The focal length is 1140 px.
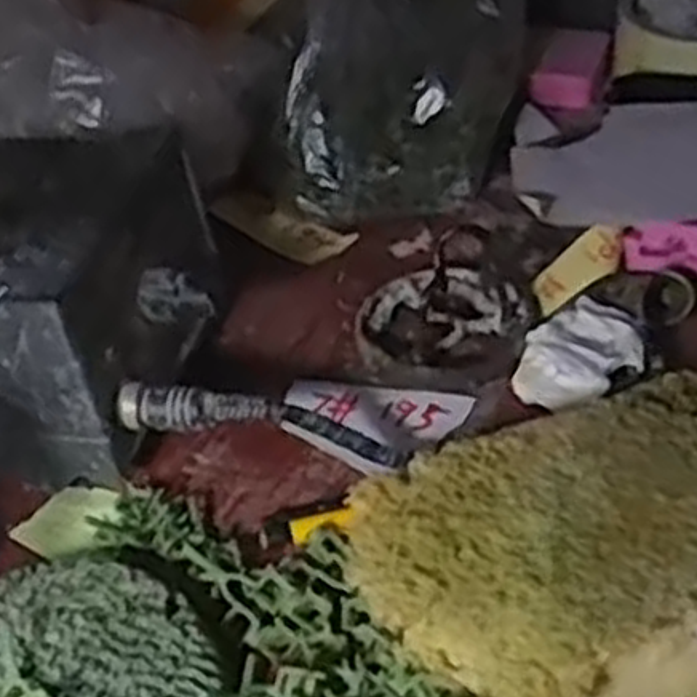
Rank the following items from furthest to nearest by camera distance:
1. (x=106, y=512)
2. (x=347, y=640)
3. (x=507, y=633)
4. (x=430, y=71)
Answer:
1. (x=430, y=71)
2. (x=106, y=512)
3. (x=347, y=640)
4. (x=507, y=633)

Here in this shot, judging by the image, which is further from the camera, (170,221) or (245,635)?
(170,221)

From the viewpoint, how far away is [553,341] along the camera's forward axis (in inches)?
17.12

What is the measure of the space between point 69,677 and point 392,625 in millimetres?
94

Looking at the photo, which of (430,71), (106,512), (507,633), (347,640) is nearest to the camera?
(507,633)

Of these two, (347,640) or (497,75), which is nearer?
(347,640)

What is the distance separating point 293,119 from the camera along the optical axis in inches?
20.39

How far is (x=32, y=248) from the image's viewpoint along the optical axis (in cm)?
38.2

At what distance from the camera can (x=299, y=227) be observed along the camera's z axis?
0.533m

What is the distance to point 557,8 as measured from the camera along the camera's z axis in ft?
2.016

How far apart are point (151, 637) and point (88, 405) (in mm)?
85

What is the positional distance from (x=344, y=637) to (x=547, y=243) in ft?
0.747

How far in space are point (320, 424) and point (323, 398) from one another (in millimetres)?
50

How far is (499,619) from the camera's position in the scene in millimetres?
317

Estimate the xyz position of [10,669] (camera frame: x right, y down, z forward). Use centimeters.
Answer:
(-9.8, 9.3, 32.6)

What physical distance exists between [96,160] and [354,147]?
0.456 feet

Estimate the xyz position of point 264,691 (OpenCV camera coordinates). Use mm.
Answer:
(-24, 97, 322)

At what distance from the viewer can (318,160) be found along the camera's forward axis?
0.519 m

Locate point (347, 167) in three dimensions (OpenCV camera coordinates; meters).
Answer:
(-0.001, -0.082, 0.517)

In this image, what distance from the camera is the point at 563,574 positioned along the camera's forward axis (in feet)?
1.050

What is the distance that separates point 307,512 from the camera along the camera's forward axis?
39.6 centimetres

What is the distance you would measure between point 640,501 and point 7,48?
1.014 ft
